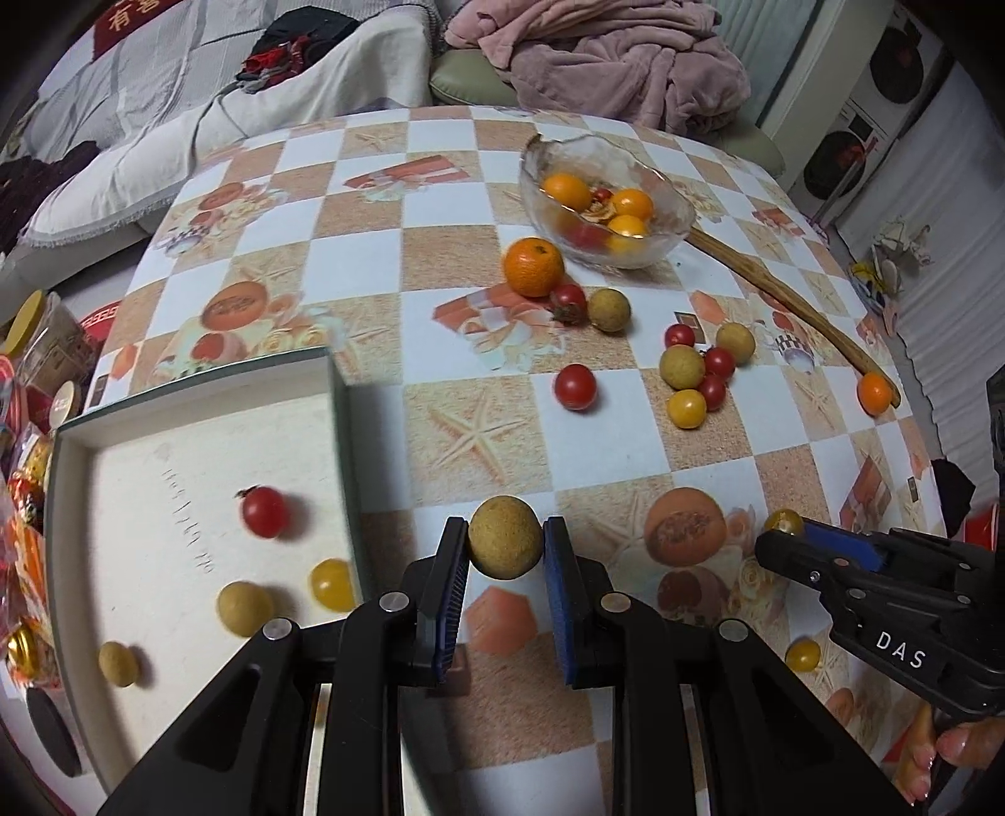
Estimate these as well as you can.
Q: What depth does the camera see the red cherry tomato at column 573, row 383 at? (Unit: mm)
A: Approx. 183 millimeters.
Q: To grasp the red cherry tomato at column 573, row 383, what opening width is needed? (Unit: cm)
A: Approx. 2.2 centimeters.
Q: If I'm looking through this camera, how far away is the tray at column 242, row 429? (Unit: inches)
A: Approx. 6.5 inches.
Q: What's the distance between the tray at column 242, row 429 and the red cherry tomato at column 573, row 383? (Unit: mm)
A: Approx. 170 millimeters.
